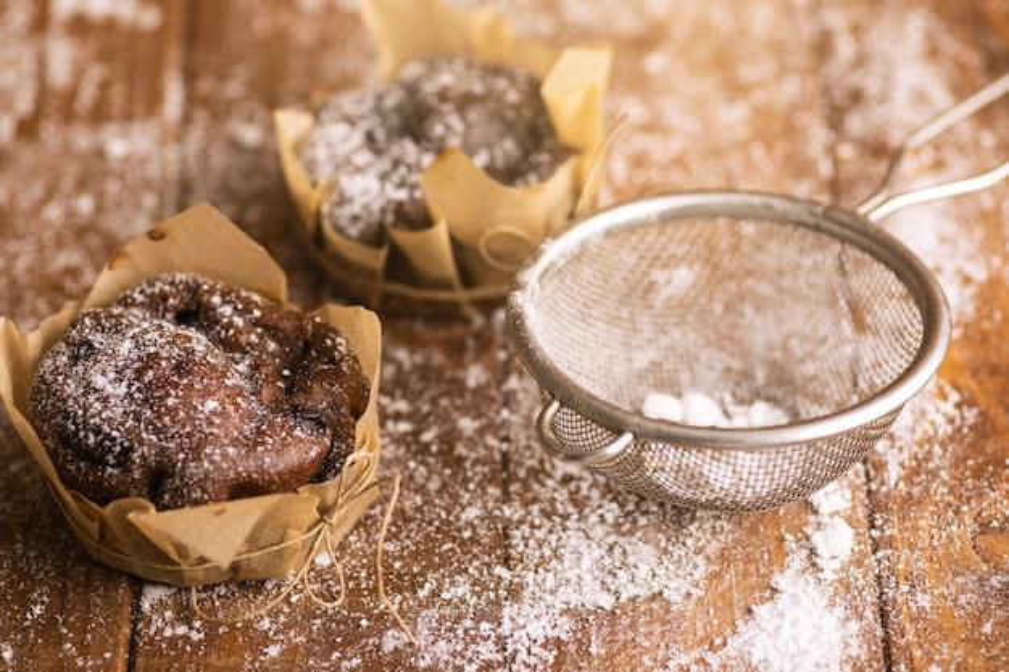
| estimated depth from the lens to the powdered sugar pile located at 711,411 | 405 millimetres |
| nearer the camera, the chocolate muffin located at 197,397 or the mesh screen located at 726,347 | the chocolate muffin |
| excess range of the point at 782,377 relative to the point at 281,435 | 55 millimetres |
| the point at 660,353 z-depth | 422 millimetres |
